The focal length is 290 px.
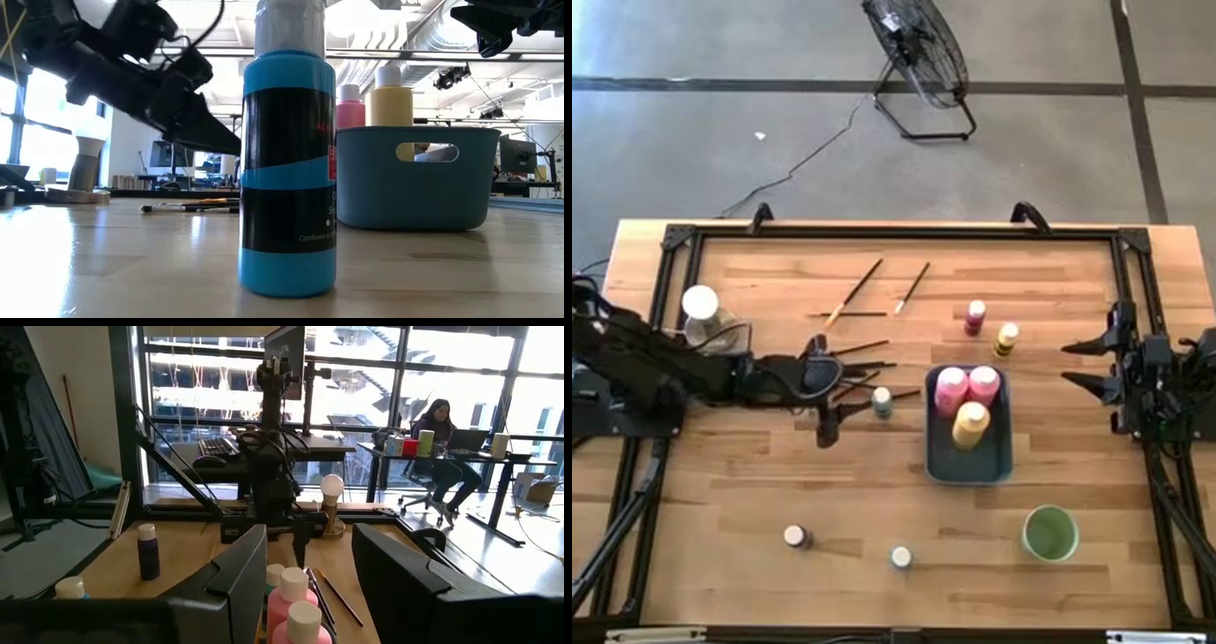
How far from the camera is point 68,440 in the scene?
2845mm

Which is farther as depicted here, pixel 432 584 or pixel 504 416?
pixel 504 416

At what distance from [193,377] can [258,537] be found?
3883 millimetres

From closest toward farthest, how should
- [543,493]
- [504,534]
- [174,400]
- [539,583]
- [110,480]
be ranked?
1. [539,583]
2. [504,534]
3. [110,480]
4. [174,400]
5. [543,493]

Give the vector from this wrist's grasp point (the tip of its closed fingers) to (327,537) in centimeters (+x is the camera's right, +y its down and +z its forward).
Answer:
(8.7, 11.2, 60.5)

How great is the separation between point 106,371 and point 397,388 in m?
3.455

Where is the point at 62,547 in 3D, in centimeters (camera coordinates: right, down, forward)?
(-174.9, 48.0, 218.5)

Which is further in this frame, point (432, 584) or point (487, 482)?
point (487, 482)

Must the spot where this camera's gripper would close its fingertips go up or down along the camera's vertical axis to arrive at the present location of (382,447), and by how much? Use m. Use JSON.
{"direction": "up", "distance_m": 0.366}

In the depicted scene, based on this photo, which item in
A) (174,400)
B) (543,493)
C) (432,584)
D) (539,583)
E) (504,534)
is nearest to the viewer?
(432,584)

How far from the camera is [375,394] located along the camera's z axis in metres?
3.600

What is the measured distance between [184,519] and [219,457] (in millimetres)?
457

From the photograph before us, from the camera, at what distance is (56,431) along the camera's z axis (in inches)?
105.81

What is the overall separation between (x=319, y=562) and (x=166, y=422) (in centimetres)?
357.5

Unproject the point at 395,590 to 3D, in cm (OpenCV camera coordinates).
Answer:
(2.8, 2.7, 7.4)

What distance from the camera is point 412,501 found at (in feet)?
11.070

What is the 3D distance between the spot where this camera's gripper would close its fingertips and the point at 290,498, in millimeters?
350

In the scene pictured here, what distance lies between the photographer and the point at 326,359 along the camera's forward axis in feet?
11.436

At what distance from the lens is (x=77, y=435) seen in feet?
10.910

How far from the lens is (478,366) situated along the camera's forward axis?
3.582 metres

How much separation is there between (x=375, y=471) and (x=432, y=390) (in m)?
1.715

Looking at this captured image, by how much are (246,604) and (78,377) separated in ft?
13.353

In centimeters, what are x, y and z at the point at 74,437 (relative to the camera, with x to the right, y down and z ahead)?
(-251.6, -55.5, 332.8)

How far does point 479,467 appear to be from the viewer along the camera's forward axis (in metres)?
3.165

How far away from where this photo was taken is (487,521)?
3087 millimetres

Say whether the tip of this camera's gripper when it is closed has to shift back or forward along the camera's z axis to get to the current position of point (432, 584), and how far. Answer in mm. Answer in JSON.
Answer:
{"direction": "back", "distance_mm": 47}
